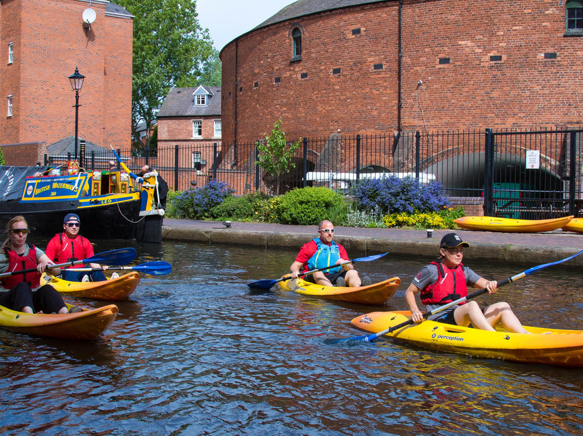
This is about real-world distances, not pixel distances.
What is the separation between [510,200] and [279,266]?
29.3ft

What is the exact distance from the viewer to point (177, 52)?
58868 millimetres

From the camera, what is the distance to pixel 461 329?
6479 millimetres

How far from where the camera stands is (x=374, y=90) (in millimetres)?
25671

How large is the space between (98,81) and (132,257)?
26.5 m

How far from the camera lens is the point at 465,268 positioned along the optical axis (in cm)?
700

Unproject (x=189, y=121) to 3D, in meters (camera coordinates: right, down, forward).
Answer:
(-8.70, -8.24, 55.47)

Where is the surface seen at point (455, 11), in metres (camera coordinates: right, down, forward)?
(6.04, -7.64, 24.09)

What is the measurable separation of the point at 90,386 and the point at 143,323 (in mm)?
2271

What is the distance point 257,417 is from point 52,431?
1460 millimetres

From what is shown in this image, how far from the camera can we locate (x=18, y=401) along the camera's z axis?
16.8 ft

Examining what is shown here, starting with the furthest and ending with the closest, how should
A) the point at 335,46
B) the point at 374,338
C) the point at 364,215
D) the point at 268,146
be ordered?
the point at 335,46, the point at 268,146, the point at 364,215, the point at 374,338

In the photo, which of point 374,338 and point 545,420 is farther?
point 374,338

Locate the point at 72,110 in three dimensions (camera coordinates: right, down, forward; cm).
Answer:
(-1124, -553, 3341)

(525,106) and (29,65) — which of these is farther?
(29,65)

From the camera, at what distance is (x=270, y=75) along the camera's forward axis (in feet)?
97.0

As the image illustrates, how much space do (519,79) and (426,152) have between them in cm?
412

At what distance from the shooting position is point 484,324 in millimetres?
6449

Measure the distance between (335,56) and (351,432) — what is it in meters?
23.7

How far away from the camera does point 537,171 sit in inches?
948

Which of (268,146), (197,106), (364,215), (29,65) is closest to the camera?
(364,215)

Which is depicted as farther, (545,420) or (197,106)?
(197,106)

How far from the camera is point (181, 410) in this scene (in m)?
5.04
